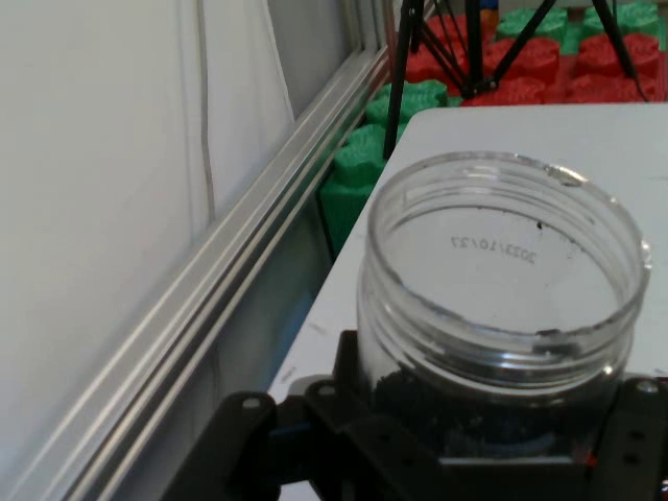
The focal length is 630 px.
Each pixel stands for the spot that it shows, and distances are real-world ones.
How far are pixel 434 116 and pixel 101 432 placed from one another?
573mm

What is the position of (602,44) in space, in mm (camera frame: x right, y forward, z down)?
(444, 1055, -343)

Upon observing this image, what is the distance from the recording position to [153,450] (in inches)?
28.99

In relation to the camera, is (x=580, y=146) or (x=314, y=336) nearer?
(x=314, y=336)

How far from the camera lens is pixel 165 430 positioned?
0.76 m

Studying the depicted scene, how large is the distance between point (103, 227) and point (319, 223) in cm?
53.3

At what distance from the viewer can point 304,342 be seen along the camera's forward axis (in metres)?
0.56

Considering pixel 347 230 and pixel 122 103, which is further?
pixel 347 230

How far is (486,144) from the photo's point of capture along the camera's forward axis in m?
0.77

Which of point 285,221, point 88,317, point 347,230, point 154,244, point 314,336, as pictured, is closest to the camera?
point 314,336

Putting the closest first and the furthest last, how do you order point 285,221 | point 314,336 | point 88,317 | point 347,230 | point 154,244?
point 314,336, point 88,317, point 154,244, point 285,221, point 347,230

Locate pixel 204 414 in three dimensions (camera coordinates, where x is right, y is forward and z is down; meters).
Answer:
(-0.172, 0.837, 0.217)

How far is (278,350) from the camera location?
102.1 cm

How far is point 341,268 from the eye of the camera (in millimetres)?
636

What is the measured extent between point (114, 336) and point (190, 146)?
251 millimetres

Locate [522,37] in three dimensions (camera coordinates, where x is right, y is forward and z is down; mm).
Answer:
(281, 951, -321)

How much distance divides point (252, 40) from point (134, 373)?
501mm

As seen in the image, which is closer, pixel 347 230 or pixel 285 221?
pixel 285 221

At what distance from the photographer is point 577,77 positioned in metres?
1.04

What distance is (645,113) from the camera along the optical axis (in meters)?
0.76

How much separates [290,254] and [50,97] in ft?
1.69

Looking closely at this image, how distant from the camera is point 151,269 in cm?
71.2

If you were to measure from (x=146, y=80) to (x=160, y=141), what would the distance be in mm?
67
